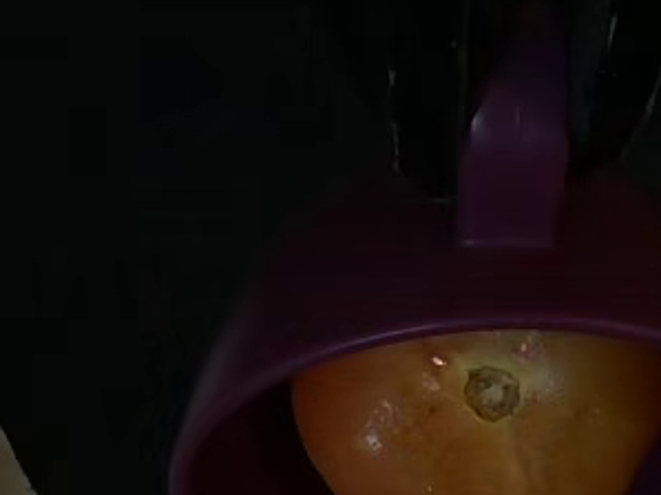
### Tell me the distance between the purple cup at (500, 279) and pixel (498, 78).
Approximately 0.9 inches

